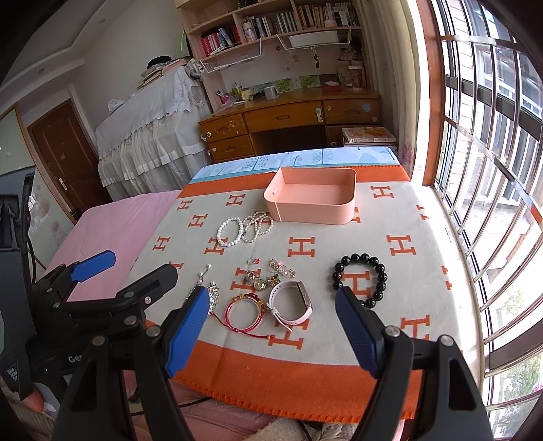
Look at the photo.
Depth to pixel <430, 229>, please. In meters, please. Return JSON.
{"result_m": 0.301}
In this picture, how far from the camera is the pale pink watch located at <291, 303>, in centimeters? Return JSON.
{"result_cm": 28.7}
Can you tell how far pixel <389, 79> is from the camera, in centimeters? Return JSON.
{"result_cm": 71.6}
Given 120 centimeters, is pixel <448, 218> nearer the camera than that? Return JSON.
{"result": true}
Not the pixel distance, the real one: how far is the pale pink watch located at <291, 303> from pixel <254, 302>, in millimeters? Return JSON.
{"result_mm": 57}
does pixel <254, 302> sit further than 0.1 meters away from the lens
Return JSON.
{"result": true}
